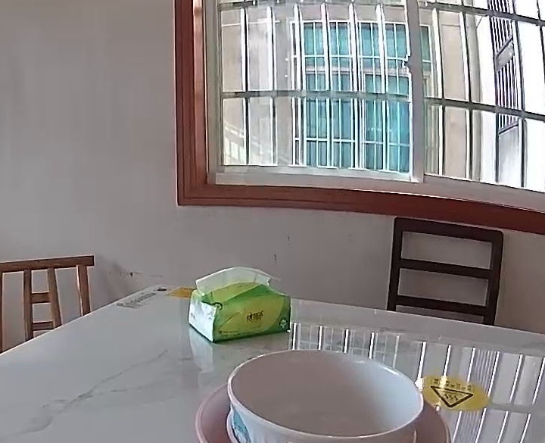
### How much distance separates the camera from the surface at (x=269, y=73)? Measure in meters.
Around 1.64m

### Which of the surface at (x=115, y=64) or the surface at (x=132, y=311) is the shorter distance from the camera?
The surface at (x=132, y=311)

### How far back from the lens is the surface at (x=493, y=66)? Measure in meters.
Around 1.45m

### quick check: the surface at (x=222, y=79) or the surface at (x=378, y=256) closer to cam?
The surface at (x=378, y=256)

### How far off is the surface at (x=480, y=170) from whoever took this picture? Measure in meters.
Around 1.50m

